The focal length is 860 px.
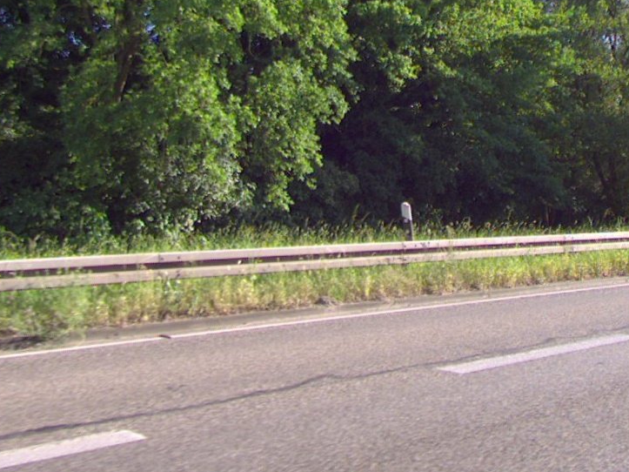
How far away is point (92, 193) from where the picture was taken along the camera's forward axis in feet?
66.4

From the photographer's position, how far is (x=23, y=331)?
8.64 meters

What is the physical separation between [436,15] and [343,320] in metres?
20.5

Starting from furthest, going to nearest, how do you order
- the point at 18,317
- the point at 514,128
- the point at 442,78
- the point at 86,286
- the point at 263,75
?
the point at 514,128, the point at 442,78, the point at 263,75, the point at 86,286, the point at 18,317

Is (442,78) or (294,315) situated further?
(442,78)

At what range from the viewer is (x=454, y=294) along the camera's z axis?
12.5 m

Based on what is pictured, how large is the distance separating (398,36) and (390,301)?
14180mm

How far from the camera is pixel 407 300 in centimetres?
1185

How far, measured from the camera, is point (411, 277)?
40.0ft

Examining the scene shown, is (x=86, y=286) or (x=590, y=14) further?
(x=590, y=14)

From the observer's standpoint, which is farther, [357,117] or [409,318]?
[357,117]

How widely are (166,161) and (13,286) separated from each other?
1034cm

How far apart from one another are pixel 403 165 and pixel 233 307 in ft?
63.2

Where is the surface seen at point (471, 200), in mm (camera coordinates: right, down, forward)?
(6521, -1425, 36013)

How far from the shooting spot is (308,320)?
10.1 metres

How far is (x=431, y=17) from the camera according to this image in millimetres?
28060

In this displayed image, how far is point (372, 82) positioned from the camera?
29.6 m

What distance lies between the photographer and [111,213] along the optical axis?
2126 centimetres

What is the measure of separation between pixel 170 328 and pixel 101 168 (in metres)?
10.4

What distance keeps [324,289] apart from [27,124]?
1099 centimetres

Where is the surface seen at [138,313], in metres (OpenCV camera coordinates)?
(-1.93, 0.82, 9.53)

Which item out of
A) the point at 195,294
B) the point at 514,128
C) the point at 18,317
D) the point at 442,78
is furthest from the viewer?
the point at 514,128

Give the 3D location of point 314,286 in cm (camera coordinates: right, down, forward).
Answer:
(0, 62, 1115)
